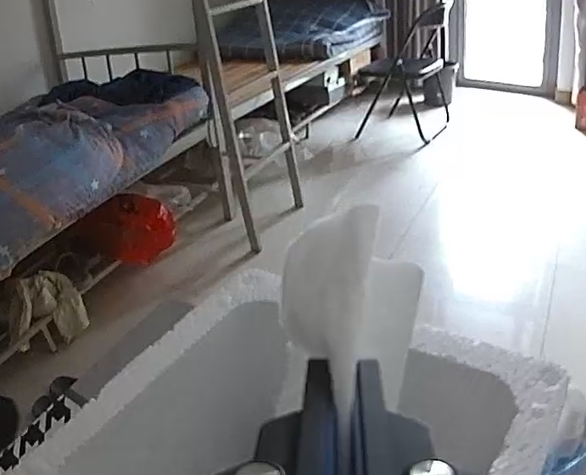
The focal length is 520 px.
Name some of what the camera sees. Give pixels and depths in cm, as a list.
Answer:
- foam box (527,384): 18.9 cm
- tissue (348,283): 13.3 cm

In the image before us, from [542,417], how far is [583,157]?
2.739 meters

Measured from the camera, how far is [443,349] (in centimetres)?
21.3

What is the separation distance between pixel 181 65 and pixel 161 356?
2.549m

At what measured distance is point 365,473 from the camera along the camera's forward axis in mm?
82

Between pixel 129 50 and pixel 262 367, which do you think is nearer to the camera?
pixel 262 367

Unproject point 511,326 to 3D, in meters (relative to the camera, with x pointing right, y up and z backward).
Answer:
(0.678, -0.279, -1.504)

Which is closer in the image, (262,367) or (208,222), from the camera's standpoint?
(262,367)

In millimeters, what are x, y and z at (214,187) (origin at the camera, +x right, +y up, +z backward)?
(-346, 218, -2258)

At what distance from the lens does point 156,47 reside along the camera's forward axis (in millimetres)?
1983

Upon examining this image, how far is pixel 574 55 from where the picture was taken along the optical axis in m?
3.015

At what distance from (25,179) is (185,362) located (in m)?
1.117

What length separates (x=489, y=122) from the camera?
296.5cm

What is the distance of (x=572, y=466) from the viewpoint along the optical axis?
22.9 centimetres

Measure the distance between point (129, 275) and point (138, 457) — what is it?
177.2 centimetres

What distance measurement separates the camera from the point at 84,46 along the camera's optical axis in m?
2.438

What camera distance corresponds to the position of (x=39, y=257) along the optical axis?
67.04 inches

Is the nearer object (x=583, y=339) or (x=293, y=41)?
(x=583, y=339)
